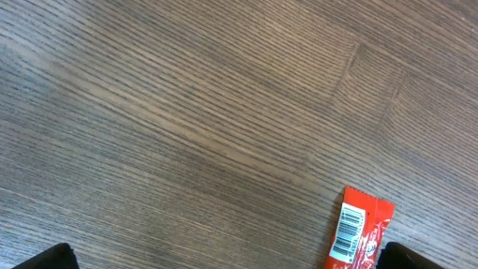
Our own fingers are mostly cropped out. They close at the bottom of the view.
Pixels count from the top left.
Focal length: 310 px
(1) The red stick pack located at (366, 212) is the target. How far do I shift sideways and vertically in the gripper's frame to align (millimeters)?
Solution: Go 83 mm right and 40 mm down.
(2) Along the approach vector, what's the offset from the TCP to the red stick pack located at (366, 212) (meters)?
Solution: Looks like 0.077 m.
